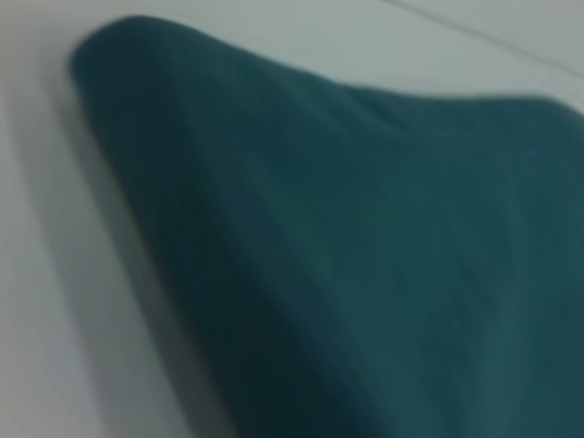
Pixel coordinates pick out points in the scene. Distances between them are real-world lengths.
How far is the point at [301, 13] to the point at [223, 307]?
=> The actual distance between the point at [301, 13] and the point at [223, 307] is close to 172 mm.
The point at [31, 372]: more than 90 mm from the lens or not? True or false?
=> True.
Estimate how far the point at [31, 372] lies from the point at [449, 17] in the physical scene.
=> In the real scene, the point at [449, 17] and the point at [31, 372] are separated by 327 mm, point to point.
